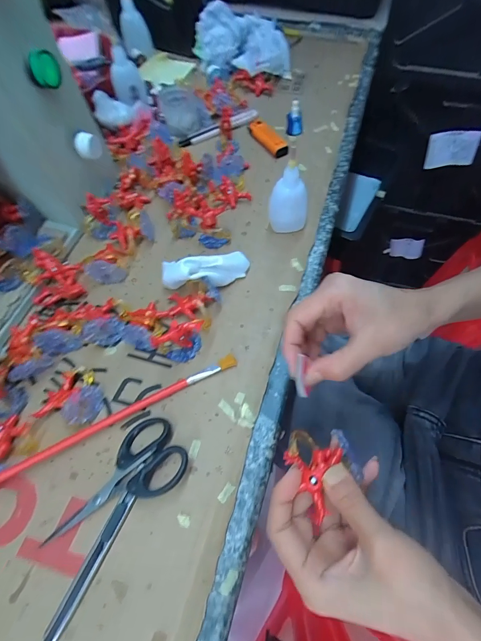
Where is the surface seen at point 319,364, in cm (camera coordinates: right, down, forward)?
(5.9, 3.3, 22.6)

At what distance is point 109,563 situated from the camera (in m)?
0.241

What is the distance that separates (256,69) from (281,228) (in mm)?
340

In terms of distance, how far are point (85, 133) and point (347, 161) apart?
1.124 ft

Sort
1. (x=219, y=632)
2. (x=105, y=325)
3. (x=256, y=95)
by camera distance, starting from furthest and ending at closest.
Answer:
(x=256, y=95) → (x=105, y=325) → (x=219, y=632)

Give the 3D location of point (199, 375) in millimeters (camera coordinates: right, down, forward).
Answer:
(-36, 54, 308)

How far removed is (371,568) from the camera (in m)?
0.160

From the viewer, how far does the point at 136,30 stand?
66.8 centimetres

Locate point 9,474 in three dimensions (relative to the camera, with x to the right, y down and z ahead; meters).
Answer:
(-0.188, 0.130, 0.278)

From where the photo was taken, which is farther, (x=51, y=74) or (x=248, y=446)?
(x=51, y=74)

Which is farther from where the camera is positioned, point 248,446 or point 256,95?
point 256,95

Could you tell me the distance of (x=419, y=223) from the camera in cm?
94.3

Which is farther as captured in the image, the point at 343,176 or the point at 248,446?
the point at 343,176

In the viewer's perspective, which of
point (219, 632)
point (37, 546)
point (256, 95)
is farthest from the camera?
point (256, 95)

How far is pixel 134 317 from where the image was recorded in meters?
0.337

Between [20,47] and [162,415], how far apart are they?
0.352 metres

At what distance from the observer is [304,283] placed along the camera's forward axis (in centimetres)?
37.1

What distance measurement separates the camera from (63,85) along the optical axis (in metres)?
0.372

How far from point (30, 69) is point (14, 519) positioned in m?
0.398

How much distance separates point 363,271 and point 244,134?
2.506 ft

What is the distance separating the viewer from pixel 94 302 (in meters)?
0.384

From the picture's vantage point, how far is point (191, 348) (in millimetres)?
329

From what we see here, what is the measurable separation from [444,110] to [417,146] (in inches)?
3.19
